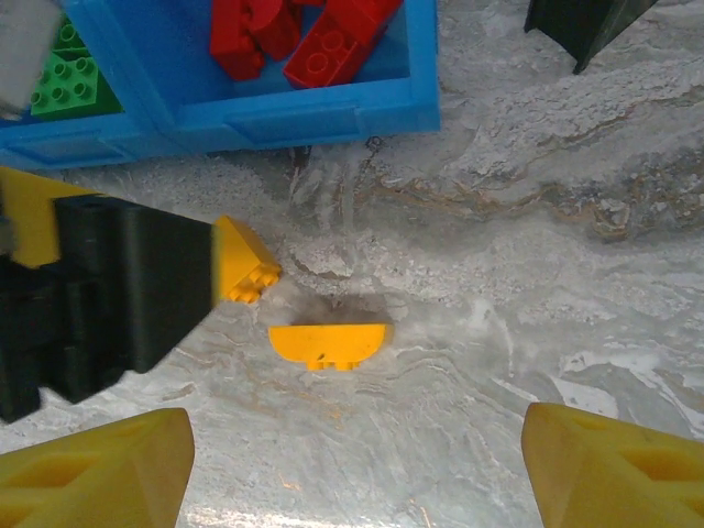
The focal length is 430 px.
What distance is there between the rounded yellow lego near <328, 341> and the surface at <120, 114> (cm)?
The distance is about 17.6 centimetres.
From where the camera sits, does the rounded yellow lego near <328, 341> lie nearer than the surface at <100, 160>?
Yep.
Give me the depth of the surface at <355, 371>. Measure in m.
The depth is 0.248 metres.
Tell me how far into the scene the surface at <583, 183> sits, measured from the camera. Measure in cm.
About 23.4 centimetres from the camera.
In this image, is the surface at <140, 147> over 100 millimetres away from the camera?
Yep.
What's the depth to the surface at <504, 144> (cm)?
The depth is 24.7 centimetres.
